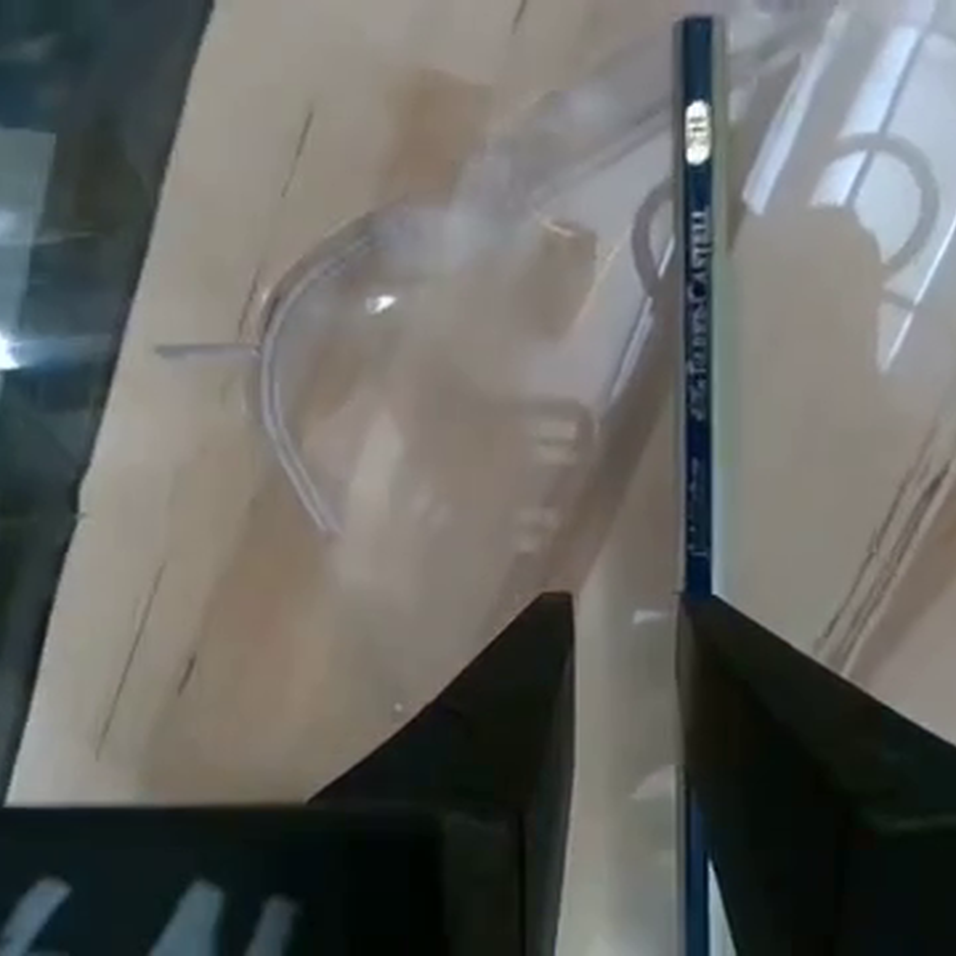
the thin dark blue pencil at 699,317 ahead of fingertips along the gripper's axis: 0.04m
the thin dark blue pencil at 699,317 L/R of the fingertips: right
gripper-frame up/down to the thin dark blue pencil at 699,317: up 0.03m
